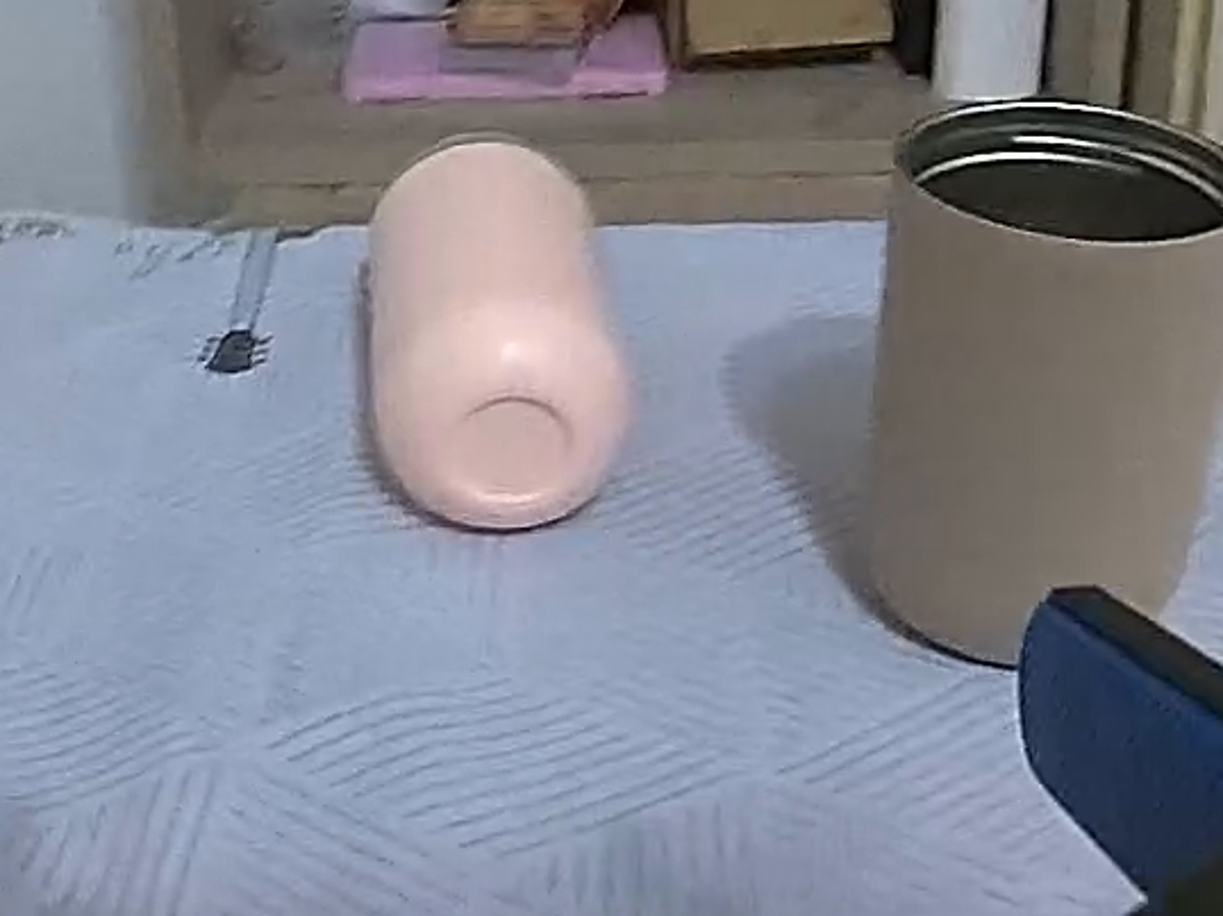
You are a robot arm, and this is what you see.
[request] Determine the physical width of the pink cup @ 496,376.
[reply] 2.3 inches
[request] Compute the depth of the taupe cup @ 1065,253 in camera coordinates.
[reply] 11.7 inches
